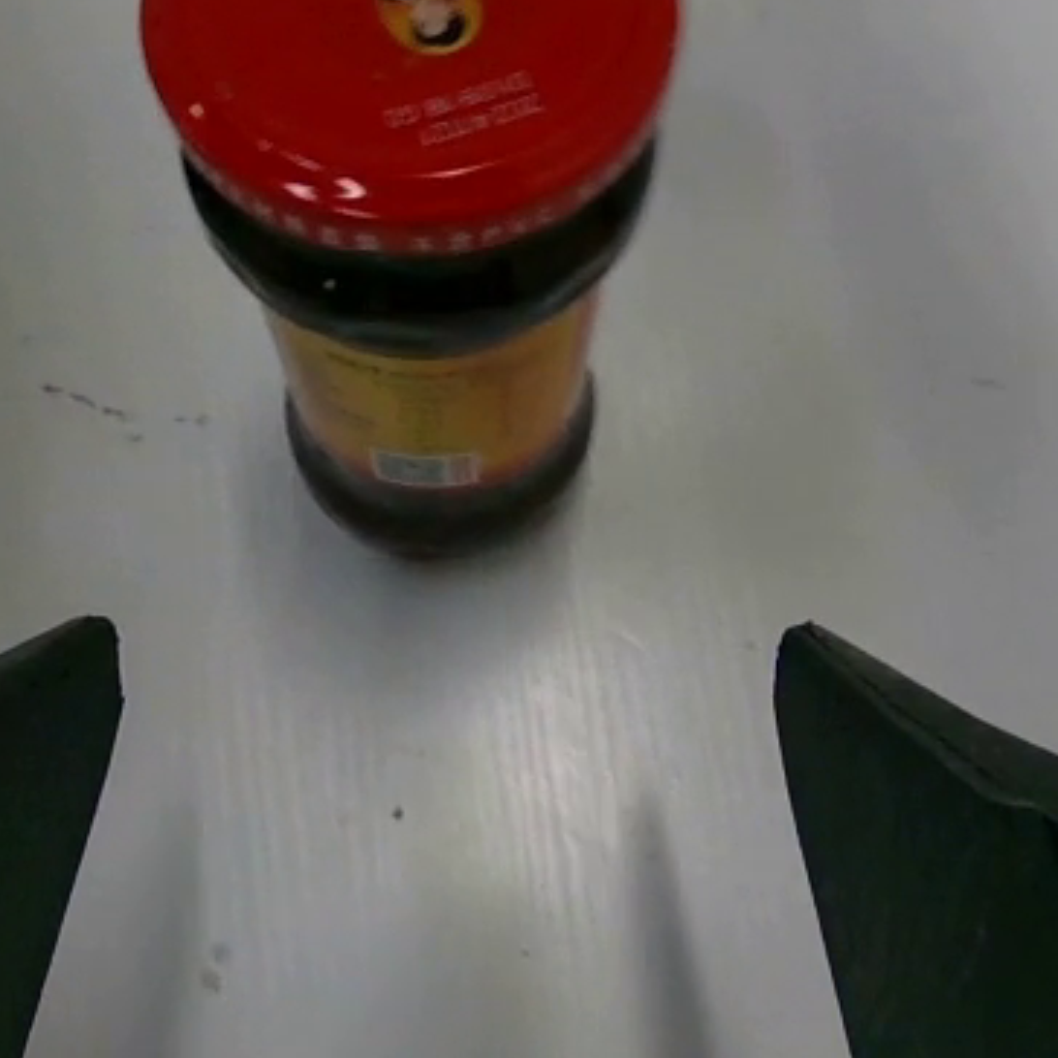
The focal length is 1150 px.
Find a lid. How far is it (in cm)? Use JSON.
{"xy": [411, 15], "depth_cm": 13.6}
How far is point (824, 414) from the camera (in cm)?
26.3
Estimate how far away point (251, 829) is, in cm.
23.0
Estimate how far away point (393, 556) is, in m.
0.250
